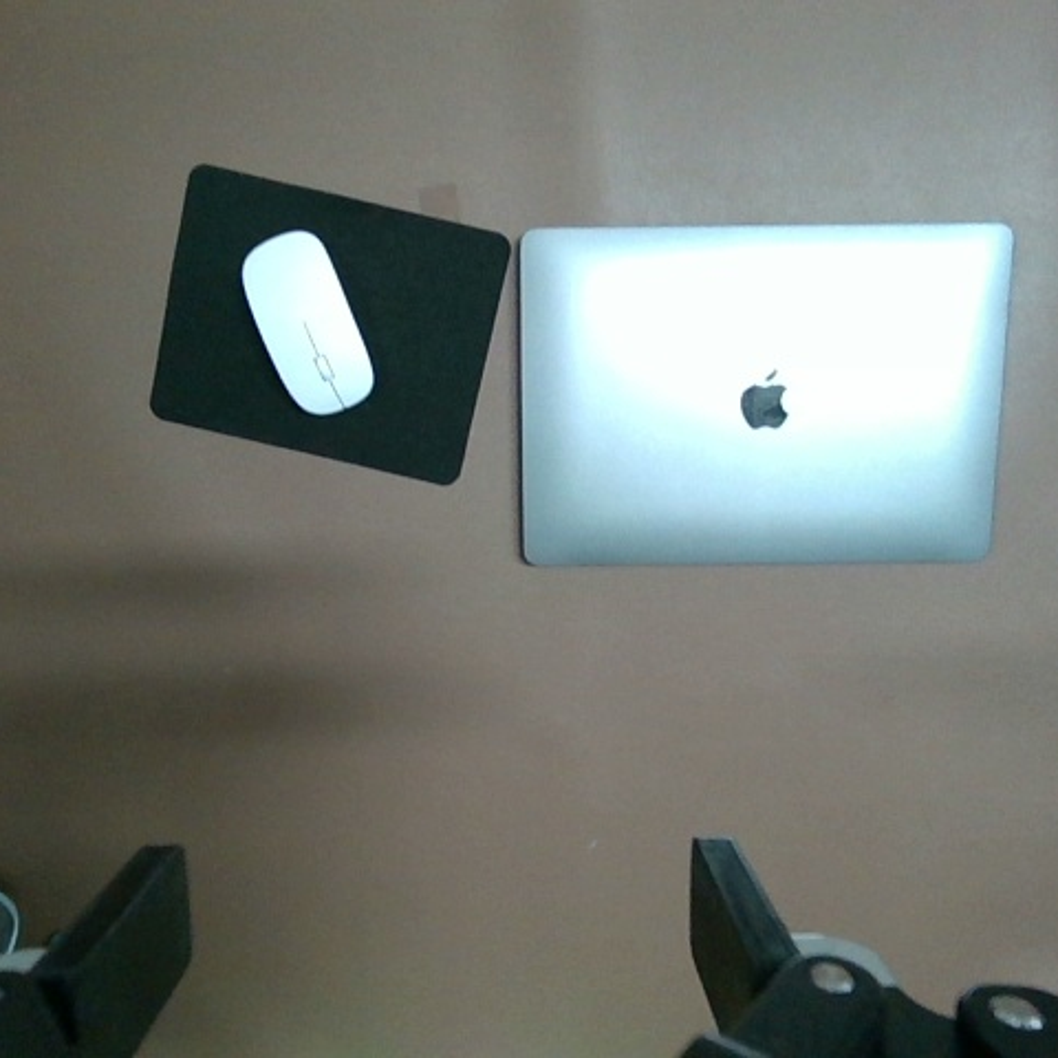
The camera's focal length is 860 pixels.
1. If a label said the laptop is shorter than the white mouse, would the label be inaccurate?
Yes
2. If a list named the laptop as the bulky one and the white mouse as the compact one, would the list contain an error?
No
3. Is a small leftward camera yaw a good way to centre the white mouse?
Yes
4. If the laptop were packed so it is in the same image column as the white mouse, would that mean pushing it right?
No
